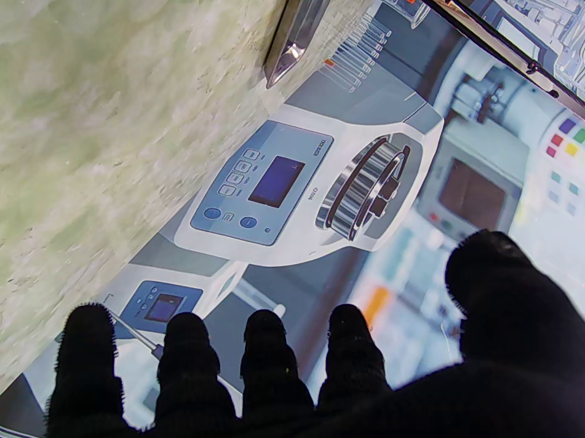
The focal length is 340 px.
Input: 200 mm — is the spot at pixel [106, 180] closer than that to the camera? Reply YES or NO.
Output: NO
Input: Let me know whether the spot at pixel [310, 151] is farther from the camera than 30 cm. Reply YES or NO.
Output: YES
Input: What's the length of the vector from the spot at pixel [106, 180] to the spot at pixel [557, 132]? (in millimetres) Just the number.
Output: 1305
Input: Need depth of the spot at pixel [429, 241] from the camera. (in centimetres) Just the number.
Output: 76.9
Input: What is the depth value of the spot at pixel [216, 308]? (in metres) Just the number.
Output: 0.578
